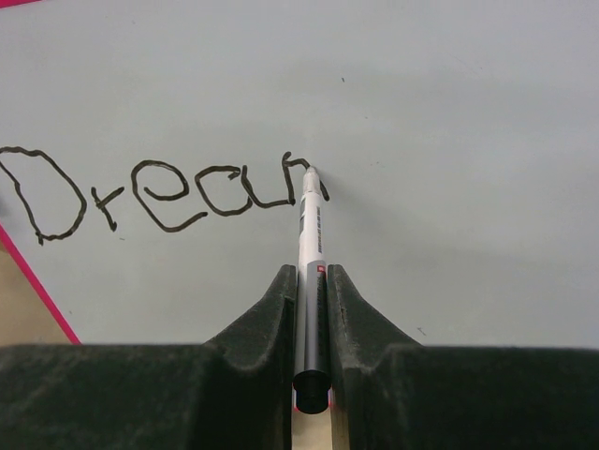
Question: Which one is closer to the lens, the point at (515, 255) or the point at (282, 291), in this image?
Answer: The point at (282, 291)

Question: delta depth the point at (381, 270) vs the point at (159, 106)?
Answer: Roughly 4.5 cm

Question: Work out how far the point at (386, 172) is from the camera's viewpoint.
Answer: Roughly 21.0 cm

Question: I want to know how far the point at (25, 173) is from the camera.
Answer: Roughly 22.0 cm

